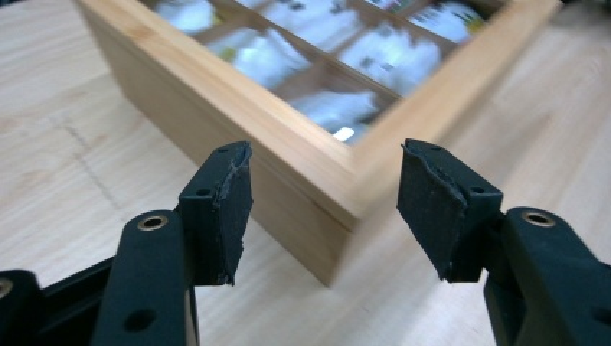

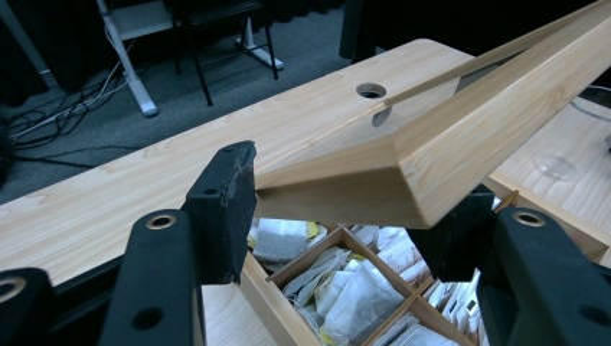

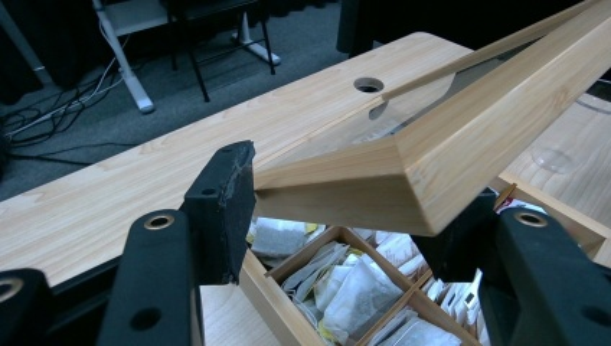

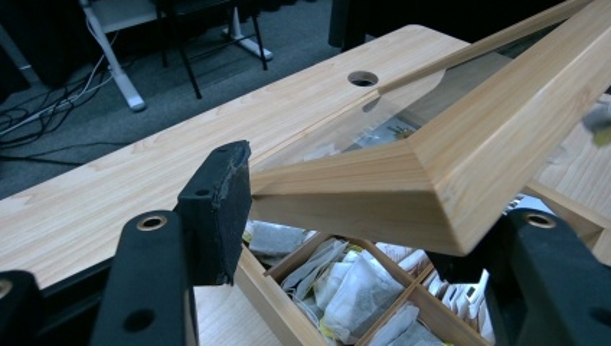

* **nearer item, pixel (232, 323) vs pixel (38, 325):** pixel (38, 325)
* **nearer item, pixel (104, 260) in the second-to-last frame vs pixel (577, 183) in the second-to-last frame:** pixel (104, 260) in the second-to-last frame
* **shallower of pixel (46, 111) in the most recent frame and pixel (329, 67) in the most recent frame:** pixel (329, 67) in the most recent frame
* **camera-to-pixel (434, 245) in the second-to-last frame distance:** 87 mm
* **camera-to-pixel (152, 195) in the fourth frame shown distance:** 346 mm
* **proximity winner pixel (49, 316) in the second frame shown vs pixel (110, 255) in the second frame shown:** pixel (49, 316) in the second frame shown
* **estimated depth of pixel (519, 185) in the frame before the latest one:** 264 mm
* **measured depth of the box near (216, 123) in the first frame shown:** 151 mm
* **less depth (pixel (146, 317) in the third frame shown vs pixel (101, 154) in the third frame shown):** pixel (146, 317) in the third frame shown
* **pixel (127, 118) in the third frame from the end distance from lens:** 1580 mm
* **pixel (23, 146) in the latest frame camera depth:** 1383 mm
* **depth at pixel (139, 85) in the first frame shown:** 207 mm
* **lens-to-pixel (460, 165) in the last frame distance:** 65 mm
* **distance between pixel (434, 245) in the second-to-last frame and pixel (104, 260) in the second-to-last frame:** 318 mm
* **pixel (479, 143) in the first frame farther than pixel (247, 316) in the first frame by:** 84 mm
